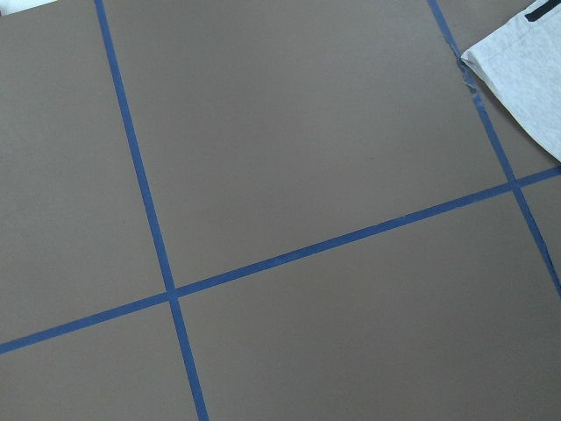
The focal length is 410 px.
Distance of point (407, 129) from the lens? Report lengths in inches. 18.8 in
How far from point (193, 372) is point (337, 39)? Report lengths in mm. 421 mm
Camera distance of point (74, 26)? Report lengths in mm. 511 mm
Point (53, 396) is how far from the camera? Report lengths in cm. 42.7 cm
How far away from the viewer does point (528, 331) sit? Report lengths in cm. 43.2 cm
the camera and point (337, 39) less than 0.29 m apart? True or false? False
